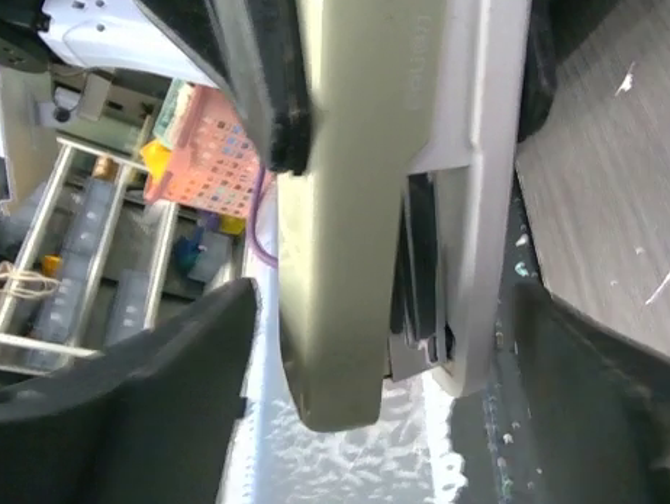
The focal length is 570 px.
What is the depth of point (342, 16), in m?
0.084
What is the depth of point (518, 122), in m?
0.104
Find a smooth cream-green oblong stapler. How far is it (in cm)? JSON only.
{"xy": [414, 12], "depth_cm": 8.8}
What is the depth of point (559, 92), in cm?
41.3
